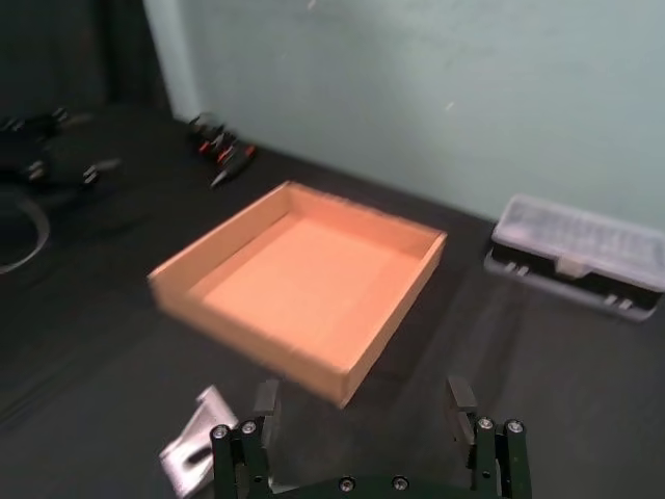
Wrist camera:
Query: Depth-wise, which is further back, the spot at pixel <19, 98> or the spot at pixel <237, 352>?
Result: The spot at pixel <19, 98>
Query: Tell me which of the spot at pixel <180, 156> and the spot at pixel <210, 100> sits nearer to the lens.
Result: The spot at pixel <180, 156>
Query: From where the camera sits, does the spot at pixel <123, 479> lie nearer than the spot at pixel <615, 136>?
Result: Yes
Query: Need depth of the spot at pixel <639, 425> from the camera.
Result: 11.8 inches
